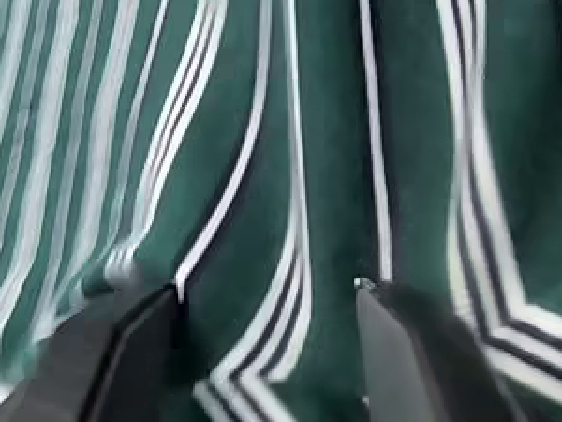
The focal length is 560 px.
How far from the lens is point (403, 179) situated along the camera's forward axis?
0.099m

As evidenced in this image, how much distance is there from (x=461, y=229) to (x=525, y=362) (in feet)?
0.071

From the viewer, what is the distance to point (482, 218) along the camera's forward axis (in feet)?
0.291

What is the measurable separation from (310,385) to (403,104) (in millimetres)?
52

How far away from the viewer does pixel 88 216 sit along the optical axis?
0.156m

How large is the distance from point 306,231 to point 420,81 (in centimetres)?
3.3

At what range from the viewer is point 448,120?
9.7 centimetres

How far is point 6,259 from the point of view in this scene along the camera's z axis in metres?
0.175

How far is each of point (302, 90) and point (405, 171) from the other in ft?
0.104

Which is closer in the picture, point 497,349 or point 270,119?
point 497,349

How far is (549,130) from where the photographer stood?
88 millimetres

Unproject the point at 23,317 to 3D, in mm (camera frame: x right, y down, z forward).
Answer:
(-71, 30, 152)

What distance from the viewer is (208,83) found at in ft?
0.446

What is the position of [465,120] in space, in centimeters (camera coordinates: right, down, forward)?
(3.0, -1.4, 9.4)

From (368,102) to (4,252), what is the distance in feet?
0.432

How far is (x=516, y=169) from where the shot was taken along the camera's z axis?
0.289ft

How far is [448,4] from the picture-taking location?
107 mm

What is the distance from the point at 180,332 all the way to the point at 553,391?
6.2 cm

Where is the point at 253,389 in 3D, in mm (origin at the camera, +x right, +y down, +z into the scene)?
(-5, 31, 97)

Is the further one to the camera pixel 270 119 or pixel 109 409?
pixel 270 119
